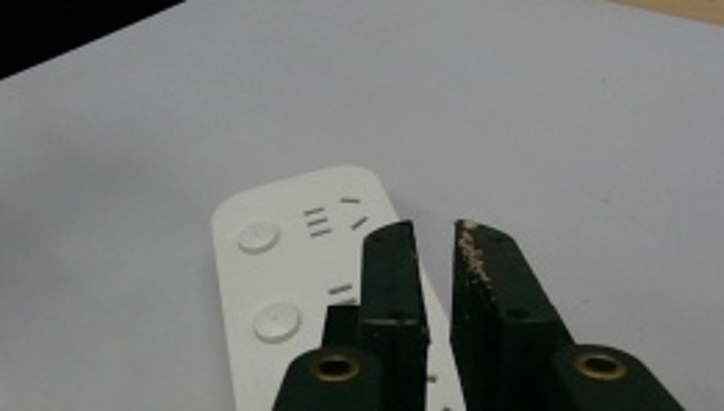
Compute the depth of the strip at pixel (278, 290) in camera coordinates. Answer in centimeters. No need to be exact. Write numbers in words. Twenty centimetres
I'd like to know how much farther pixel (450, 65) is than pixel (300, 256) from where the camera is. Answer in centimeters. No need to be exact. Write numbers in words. Sixteen centimetres
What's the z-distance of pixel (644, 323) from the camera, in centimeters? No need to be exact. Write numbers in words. Twenty centimetres
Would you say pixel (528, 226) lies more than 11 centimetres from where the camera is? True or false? True
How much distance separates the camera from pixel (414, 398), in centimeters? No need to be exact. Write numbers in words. Eight centimetres
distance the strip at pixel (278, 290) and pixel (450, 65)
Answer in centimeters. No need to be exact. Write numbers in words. Twenty-two centimetres
